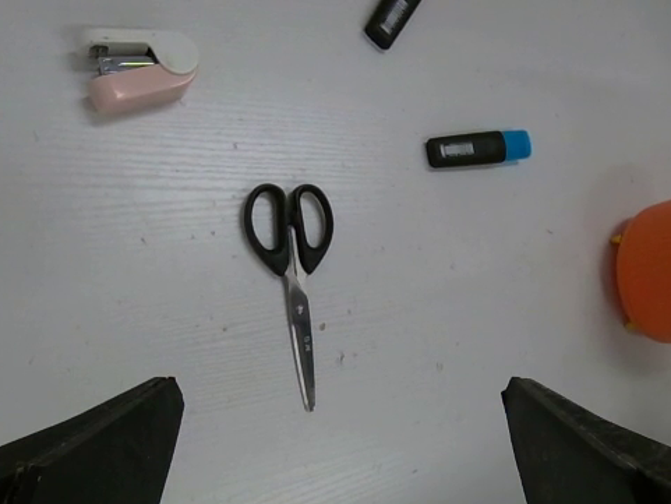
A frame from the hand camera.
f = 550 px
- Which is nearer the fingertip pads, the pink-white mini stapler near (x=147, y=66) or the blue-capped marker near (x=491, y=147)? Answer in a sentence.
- Of the pink-white mini stapler near (x=147, y=66) and the blue-capped marker near (x=491, y=147), the one the claw is nearest to is the pink-white mini stapler.
